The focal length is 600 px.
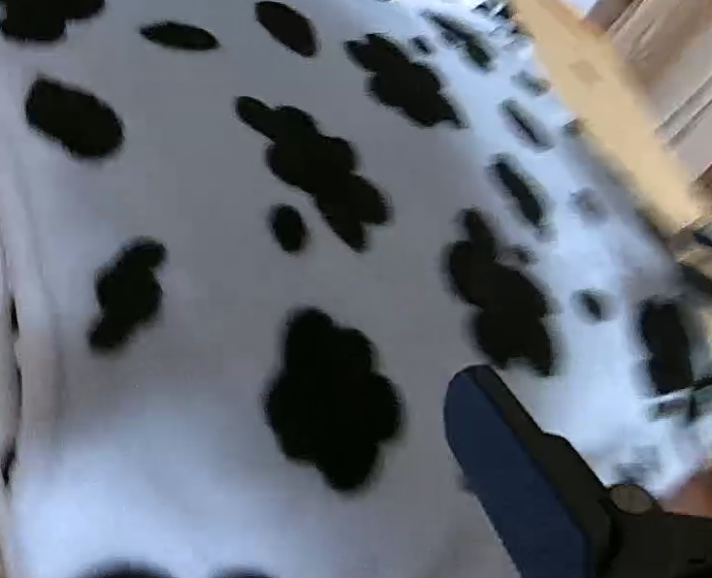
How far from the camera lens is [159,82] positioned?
0.663 ft

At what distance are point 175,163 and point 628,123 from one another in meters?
0.518

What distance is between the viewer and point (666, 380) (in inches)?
12.18

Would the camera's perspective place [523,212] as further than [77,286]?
Yes

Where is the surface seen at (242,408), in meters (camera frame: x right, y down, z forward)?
(-0.029, 0.032, 0.156)

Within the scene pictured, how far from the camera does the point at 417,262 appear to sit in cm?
22.8

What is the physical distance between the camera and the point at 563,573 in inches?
2.98

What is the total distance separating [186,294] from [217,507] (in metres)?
0.060

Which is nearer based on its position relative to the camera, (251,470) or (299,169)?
(251,470)

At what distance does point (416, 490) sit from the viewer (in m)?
0.176

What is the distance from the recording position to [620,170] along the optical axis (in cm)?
44.3

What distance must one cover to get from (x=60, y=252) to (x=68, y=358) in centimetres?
3.1

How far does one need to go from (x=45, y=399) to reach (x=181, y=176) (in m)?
0.087

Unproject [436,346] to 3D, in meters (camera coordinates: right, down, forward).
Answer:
(0.029, 0.021, 0.210)

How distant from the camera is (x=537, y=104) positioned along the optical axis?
0.395 meters

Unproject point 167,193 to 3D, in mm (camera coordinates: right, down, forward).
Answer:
(-58, -29, 177)

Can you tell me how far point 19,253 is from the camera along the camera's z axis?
0.139 metres

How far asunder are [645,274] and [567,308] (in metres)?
0.105

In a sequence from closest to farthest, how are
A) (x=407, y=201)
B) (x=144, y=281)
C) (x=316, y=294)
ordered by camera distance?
(x=144, y=281)
(x=316, y=294)
(x=407, y=201)

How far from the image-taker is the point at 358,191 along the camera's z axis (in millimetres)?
230

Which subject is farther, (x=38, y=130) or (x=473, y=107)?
(x=473, y=107)

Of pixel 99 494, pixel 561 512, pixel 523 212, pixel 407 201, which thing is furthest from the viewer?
pixel 523 212

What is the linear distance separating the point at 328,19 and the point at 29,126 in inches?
7.45
